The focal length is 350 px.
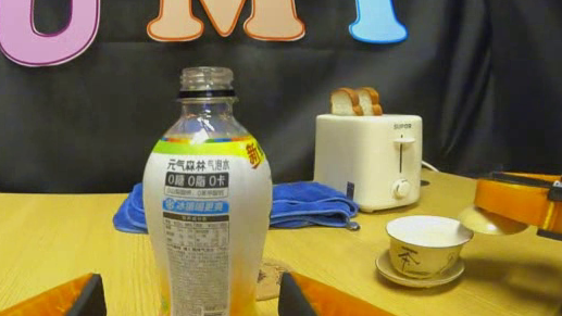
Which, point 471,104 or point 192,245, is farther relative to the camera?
point 471,104

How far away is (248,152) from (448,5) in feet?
3.60

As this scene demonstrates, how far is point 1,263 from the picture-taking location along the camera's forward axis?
11.36 inches

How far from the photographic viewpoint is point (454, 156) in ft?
3.25

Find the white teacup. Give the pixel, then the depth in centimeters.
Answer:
[426,247], 30.1 centimeters

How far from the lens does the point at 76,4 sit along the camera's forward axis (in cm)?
62.1

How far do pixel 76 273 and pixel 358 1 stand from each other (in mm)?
972

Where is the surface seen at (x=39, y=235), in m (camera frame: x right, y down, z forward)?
(-0.331, 0.136, 0.397)

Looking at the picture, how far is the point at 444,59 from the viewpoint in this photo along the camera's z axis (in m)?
0.96

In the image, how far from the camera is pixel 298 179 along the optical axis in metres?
0.87

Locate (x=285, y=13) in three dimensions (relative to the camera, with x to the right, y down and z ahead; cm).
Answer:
(2.5, -40.8, 80.9)

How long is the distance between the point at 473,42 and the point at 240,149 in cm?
109.0

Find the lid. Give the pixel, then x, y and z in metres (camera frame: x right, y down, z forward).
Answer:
(479, 219), at (0.200, 0.072, 0.301)

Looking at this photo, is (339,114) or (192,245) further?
(339,114)

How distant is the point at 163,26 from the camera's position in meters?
0.70

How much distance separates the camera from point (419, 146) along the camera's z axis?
1.795ft

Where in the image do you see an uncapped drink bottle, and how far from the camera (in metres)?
[207, 229], 0.159 metres

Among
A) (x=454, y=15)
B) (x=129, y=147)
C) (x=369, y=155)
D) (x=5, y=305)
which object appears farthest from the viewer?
(x=454, y=15)

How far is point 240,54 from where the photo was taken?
78.0 cm

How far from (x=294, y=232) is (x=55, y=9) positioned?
0.74m
